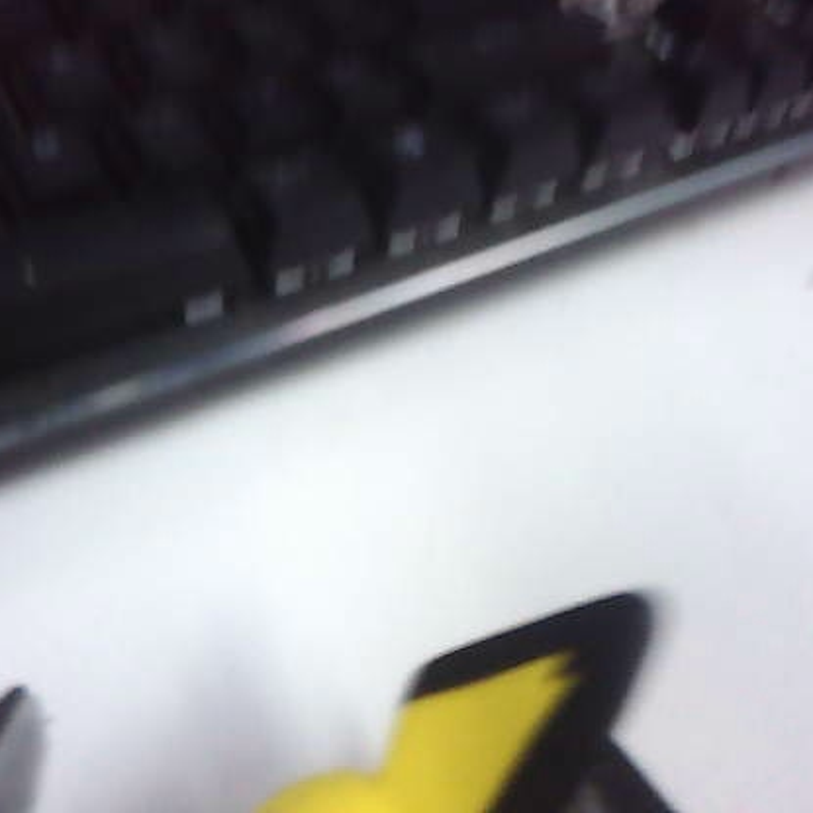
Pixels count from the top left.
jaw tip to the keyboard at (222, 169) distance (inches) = 3.4
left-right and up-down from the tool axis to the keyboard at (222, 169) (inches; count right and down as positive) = -0.7, -1.3
